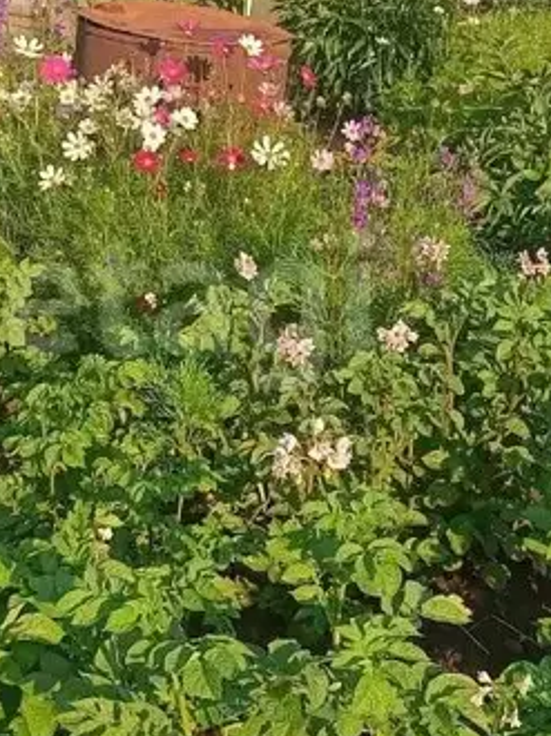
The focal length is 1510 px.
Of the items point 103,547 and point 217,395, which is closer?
point 103,547

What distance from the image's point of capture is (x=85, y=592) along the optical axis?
2329 mm

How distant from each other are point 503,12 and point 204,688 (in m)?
7.33

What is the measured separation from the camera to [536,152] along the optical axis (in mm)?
6212

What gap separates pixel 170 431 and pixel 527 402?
33.0 inches

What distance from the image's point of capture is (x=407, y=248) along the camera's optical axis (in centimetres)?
456

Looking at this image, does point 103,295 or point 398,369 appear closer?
point 398,369

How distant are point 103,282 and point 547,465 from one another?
1.48 meters

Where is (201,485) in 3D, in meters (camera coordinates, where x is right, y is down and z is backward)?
(-0.15, 0.23, -2.98)

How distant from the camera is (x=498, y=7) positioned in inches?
357

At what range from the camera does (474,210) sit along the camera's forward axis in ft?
17.8

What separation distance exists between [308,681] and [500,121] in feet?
15.7

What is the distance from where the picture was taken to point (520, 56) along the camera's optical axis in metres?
7.55

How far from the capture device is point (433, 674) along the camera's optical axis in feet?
8.44

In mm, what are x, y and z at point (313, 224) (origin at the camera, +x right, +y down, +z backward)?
(118, -450, -4708)

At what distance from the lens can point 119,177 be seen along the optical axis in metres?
4.92

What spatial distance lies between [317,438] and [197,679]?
112cm

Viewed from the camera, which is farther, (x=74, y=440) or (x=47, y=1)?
(x=47, y=1)

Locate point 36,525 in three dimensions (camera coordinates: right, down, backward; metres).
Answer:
(-0.46, 0.30, -2.90)

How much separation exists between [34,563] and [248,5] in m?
8.58

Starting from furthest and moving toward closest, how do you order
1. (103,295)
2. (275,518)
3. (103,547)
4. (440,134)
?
(440,134)
(103,295)
(275,518)
(103,547)

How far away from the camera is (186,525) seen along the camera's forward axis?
10.4 ft

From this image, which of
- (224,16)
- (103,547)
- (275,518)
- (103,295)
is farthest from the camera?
(224,16)
